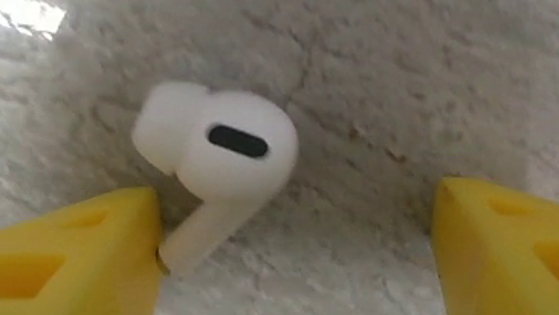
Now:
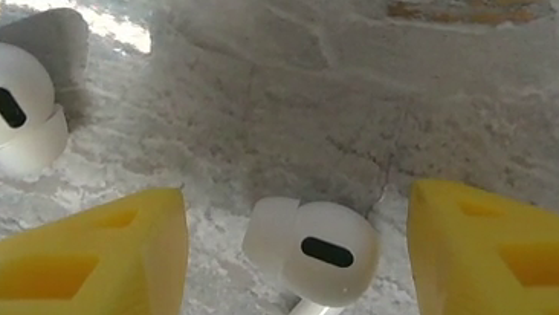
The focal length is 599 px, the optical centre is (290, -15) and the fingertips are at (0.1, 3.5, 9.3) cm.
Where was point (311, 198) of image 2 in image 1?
[220, 86]
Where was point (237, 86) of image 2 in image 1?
out of view
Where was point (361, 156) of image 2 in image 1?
[280, 33]
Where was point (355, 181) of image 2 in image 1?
[272, 64]
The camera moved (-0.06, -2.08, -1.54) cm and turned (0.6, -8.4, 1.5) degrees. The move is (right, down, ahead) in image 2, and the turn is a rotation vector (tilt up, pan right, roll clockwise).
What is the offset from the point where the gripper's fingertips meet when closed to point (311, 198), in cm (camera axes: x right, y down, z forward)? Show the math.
Same point in image 1: (220, 86)
Lens distortion: small
With the camera's turn undone = (220, 86) rotated by (-0.6, 8.4, -1.5) degrees = (311, 92)
Shift in y = 92 - 198 = -106 px
Pixels from centre = 92 - (-15) = 107 px
Depth = (focal length · move down - pixels from centre · move ahead) / shift = (599 · (-2.08) - 107 · (-1.54)) / (-106) = (-1245.92 - (-164.78)) / (-106) = -1081.14 / (-106) = 10.2 cm
Right of the camera = (x - centre x) · depth / focal length = (311 - 290) · 10.2 / 599 = 0.4 cm
Down from the camera = (y - centre y) · depth / focal length = (198 - (-15)) · 10.2 / 599 = 3.6 cm
Offset = (right, down, depth) - fingertips = (0.4, 3.6, 10.2) - (0.1, 3.5, 9.3) = (0.3, 0.1, 0.9) cm
Would closing now pinch that exact spot? maybe
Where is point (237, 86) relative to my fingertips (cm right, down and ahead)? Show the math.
Same point in image 1: out of view, so can't triangulate
Depth ≈ 9.8 cm
Right of the camera = (x - centre x) · depth / focal length = (237 - 290) · 9.8 / 599 = -0.9 cm
Down from the camera = (y - centre y) · depth / focal length = (86 - (-15)) · 9.8 / 599 = 1.7 cm
Offset = (right, down, depth) - fingertips = (-0.9, 1.7, 9.8) - (0.1, 3.5, 9.3) = (-1.0, -1.8, 0.5) cm
Would closing now pinch that exact spot? maybe
